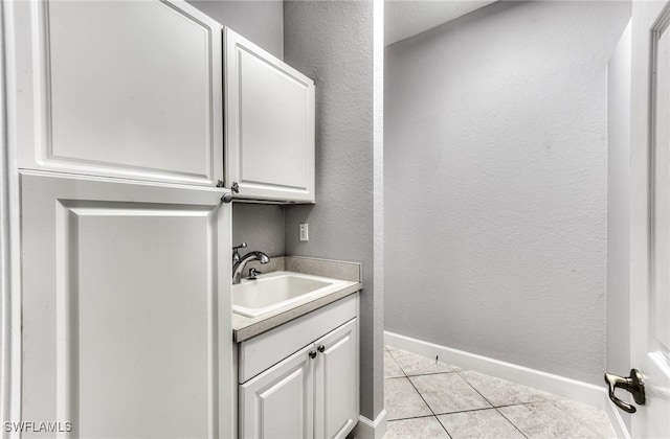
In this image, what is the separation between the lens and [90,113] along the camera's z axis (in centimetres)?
77

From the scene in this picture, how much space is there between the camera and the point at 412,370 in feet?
7.14

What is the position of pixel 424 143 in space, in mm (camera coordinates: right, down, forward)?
(737, -625, 2348)

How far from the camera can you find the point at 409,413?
1.71m

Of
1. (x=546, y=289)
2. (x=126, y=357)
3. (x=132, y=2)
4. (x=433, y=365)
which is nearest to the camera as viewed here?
(x=126, y=357)

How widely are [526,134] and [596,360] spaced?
4.93 ft

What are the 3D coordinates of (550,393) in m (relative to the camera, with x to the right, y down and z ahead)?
(1.42, 1.15, 1.88)

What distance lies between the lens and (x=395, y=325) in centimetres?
255

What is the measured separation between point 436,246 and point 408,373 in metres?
0.99

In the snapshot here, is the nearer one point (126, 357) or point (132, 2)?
point (126, 357)

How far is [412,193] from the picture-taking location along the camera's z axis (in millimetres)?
2408

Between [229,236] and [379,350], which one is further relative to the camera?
[379,350]

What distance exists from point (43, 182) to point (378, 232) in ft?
4.20

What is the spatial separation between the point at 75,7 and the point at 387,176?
2.13 metres

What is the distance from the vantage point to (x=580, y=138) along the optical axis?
1.79m

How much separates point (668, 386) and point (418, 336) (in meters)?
2.11

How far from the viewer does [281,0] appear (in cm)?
190

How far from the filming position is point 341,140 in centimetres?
160

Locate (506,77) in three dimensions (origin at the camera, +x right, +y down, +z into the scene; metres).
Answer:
(1.21, -1.01, 2.02)

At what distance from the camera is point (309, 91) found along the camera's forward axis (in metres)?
1.63

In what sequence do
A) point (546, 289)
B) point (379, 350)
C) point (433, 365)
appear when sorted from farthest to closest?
point (433, 365)
point (546, 289)
point (379, 350)

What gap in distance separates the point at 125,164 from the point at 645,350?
4.33ft

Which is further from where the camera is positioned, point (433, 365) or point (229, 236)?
point (433, 365)
